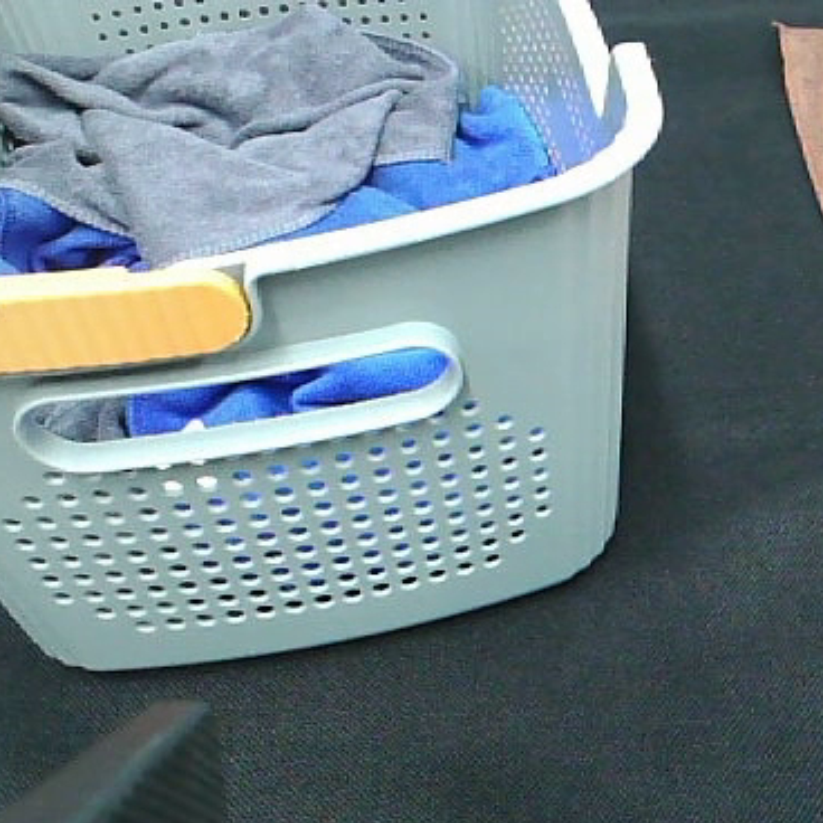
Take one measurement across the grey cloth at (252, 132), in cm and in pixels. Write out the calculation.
Real span ≈ 21.2 cm
Edges: (5, 170), (456, 102)
Span in the image = √((456 - 5)² + (170 - 102)²) = 456 px
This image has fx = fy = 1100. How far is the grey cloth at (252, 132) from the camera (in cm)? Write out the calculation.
Distance = focal length × real span / span in the image = 1100 × 21.2 / 456 = 51.1 cm
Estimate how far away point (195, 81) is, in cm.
55.9
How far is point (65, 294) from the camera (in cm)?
26.5
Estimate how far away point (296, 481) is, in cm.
33.8
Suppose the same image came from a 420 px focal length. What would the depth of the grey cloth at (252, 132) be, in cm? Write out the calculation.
Distance = focal length × real span / span in the image = 420 × 21.2 / 456 = 19.5 cm
